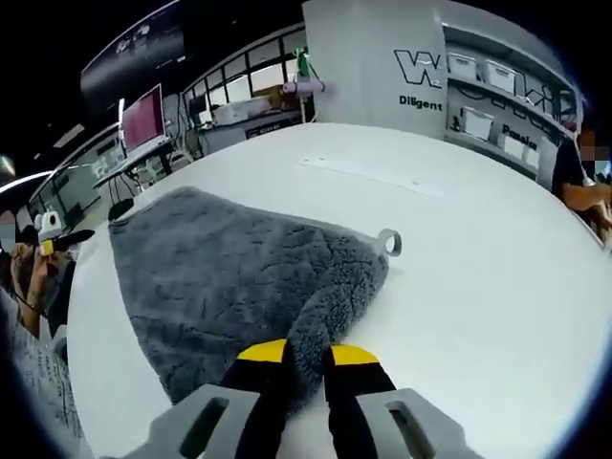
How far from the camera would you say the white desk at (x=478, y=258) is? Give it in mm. 169 millimeters
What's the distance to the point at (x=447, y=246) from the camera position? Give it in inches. 7.5 inches
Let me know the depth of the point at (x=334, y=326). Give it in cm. 10.5 centimeters
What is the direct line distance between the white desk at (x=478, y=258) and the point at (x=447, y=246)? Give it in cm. 4.5 centimeters
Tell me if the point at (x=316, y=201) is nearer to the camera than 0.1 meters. no
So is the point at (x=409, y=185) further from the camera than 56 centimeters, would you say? no
